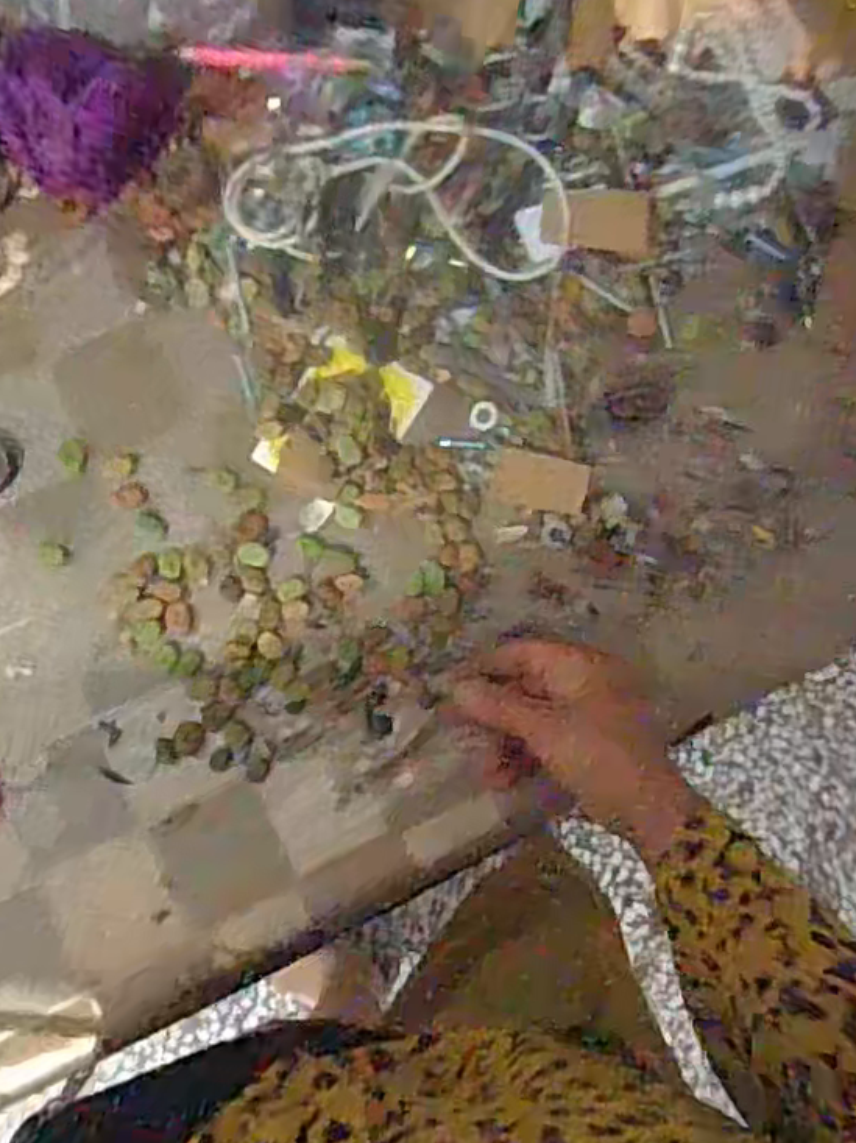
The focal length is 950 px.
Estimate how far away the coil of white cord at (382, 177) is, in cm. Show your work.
Edge pixels: (228, 174), (572, 211)
True span ~ 18.5 cm
Apparent span = sqrt((572 - 228)**2 + (211 - 174)**2) = 346 px
Depth = focal length * true span / apparent span = 950 * 18.5 / 346 = 50.8 cm
